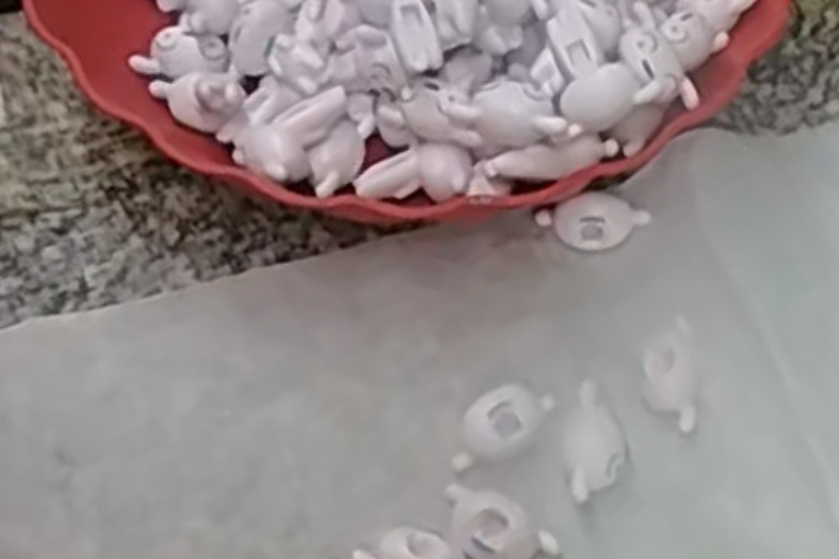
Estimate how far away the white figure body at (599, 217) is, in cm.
35.7
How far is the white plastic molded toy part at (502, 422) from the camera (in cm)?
32.7
